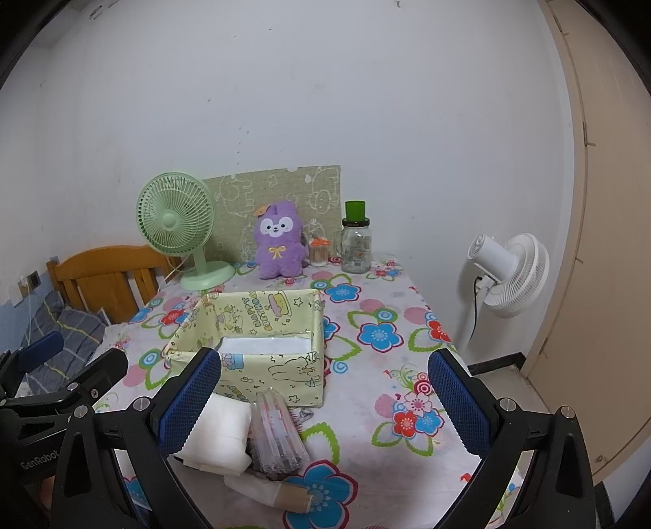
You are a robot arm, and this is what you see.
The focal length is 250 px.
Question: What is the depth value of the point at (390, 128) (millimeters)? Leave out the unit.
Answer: 631

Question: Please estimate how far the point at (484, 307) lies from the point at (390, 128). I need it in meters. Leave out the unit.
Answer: 0.64

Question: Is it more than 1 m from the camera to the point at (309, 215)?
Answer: no

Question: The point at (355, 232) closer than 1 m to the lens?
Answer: yes

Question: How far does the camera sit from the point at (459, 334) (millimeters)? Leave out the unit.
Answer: 958

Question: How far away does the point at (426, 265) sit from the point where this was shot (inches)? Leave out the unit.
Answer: 32

